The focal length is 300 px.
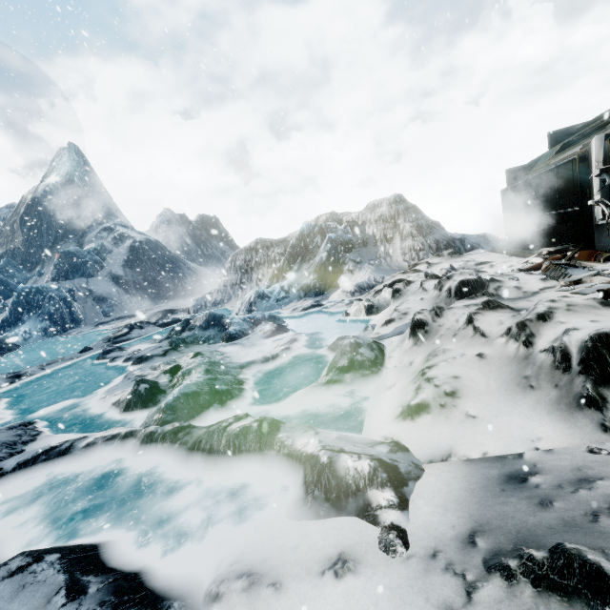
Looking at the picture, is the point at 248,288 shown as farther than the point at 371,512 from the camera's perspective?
Yes

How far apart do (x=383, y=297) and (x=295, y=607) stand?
34.1ft

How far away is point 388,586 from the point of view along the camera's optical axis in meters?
2.21

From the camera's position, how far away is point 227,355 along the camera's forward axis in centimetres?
988

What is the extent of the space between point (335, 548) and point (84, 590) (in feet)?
7.20

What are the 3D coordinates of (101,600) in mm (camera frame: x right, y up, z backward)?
(-1682, -2447, -2521)

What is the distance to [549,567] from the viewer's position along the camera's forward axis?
1.66 metres

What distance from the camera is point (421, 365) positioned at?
551cm

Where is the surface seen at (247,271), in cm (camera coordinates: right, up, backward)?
(-510, 299, -2697)

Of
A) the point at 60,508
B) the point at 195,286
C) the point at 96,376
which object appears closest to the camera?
the point at 60,508

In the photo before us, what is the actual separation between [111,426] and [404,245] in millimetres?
17752

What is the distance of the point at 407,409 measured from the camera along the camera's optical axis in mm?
4285

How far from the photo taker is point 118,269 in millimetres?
42625

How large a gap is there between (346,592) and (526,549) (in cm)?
130

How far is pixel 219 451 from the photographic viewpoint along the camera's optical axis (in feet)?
15.1

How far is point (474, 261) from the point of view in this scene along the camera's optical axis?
1271cm

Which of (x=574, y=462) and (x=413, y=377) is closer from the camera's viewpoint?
(x=574, y=462)

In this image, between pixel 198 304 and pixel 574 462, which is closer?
pixel 574 462

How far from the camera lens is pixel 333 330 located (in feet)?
38.2

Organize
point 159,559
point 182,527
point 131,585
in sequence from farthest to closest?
1. point 182,527
2. point 159,559
3. point 131,585

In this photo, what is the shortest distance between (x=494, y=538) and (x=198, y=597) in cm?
253

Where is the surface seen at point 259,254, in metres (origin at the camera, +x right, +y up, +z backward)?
(-4.04, 4.55, -27.23)

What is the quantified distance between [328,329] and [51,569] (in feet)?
32.1
